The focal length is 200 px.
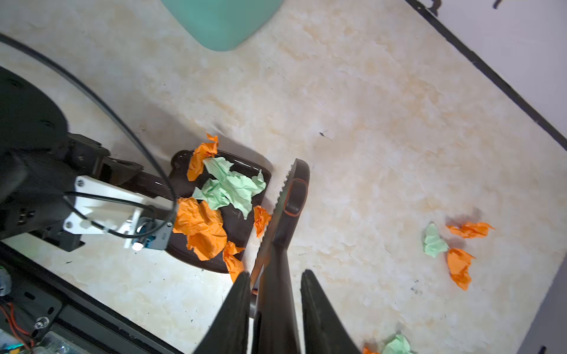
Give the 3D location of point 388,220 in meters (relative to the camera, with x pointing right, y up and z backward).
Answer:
(0.208, -0.090, -0.367)

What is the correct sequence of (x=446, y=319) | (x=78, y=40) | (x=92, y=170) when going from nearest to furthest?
(x=92, y=170) → (x=78, y=40) → (x=446, y=319)

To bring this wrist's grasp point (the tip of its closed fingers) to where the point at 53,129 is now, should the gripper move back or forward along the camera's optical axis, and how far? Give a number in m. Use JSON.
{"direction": "forward", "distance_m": 0.027}

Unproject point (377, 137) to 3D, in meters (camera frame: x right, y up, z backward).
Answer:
(0.188, 0.054, -0.366)

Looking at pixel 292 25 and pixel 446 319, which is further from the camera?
pixel 446 319

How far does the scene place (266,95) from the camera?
1.118ft

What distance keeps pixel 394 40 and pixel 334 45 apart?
0.391ft

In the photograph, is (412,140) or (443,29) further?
(443,29)

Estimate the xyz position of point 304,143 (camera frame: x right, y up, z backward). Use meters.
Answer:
(0.050, 0.041, -0.348)

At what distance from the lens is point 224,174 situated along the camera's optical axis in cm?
30.9

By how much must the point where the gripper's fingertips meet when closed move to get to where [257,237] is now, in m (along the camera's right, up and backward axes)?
(-0.028, -0.058, -0.238)

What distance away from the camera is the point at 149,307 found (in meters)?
0.316

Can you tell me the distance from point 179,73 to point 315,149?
254mm

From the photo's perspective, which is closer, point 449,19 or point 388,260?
point 388,260

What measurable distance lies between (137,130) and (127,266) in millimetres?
202

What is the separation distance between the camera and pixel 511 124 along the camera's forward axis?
0.402 m

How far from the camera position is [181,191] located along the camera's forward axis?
31.5cm

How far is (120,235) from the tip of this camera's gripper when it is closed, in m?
0.173

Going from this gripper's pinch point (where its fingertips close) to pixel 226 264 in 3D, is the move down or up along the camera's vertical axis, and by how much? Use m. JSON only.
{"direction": "down", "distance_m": 0.091}

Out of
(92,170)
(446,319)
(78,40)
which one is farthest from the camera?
(446,319)

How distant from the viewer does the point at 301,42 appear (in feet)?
1.146

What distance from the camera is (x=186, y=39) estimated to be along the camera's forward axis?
1.067 ft

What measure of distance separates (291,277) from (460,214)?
13.65 inches

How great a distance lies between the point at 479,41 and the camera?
0.398 meters

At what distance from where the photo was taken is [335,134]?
14.00 inches

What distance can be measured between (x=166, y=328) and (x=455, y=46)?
70.8 centimetres

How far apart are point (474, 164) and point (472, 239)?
13.8cm
